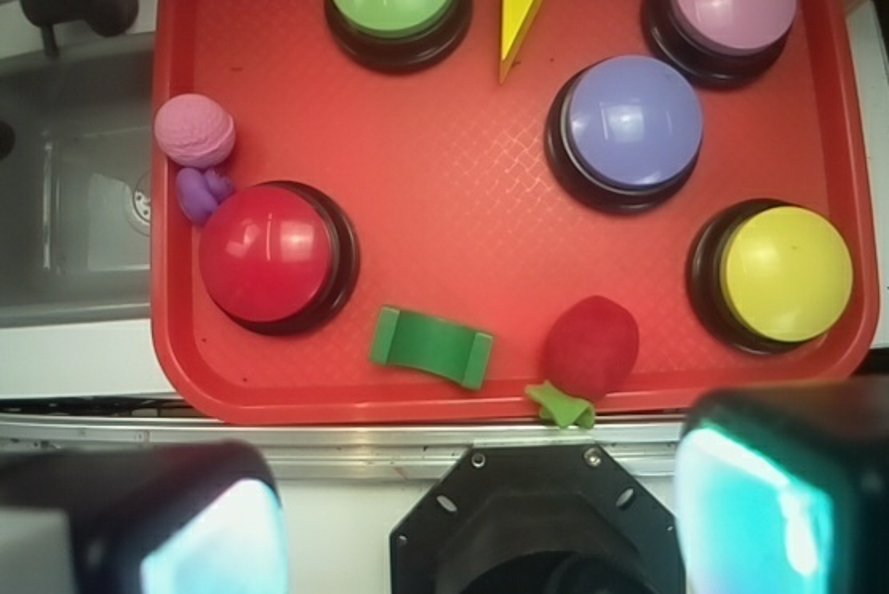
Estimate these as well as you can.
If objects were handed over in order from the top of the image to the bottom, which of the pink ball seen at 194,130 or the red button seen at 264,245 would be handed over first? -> the pink ball
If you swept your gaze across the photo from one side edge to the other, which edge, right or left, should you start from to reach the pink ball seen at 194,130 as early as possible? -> left
